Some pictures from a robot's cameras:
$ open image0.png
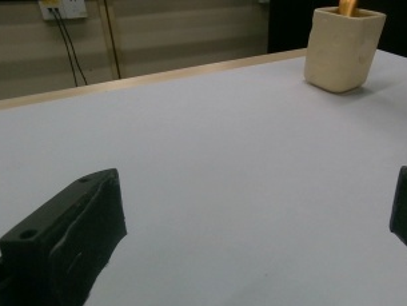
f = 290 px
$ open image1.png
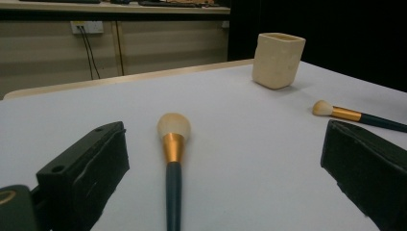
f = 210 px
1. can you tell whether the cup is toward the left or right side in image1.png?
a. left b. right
b
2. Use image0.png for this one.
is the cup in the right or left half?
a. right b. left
a
